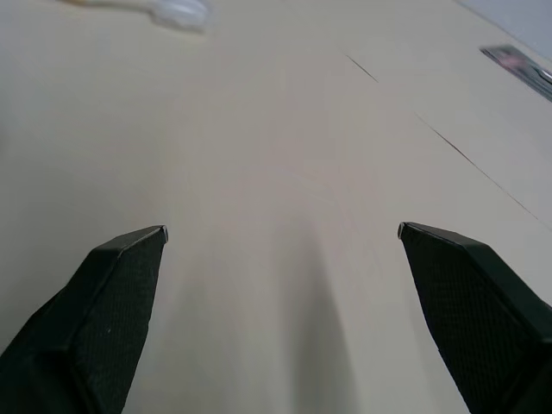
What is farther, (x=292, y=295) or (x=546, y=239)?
(x=546, y=239)

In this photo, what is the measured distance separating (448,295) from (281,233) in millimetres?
83

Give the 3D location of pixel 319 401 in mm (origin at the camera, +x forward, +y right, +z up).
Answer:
(112, 16, -65)

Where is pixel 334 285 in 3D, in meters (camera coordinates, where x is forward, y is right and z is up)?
(0.141, 0.026, -0.033)

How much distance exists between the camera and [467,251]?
0.232 ft

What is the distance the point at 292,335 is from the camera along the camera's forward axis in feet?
0.407

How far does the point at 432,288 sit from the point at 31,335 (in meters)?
0.085

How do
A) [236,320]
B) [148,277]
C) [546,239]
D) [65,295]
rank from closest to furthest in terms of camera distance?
[65,295]
[148,277]
[236,320]
[546,239]

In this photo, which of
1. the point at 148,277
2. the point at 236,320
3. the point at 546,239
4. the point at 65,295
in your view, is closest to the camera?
the point at 65,295

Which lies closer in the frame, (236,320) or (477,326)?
(477,326)

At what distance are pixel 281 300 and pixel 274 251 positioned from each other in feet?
0.071

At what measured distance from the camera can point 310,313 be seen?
0.431 feet

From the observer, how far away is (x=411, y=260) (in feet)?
0.314

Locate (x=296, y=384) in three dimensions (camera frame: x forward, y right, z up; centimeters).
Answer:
(11.4, 0.8, -6.0)

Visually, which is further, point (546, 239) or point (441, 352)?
point (546, 239)

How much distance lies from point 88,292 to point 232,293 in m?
0.070

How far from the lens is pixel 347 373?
0.393 feet

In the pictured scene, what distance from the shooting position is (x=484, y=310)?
0.213 feet

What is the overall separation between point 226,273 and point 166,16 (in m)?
0.203

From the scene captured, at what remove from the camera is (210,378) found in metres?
0.105

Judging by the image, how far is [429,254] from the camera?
0.279 ft

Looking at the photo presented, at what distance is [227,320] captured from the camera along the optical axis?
0.120 m

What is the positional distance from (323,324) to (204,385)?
0.161 ft
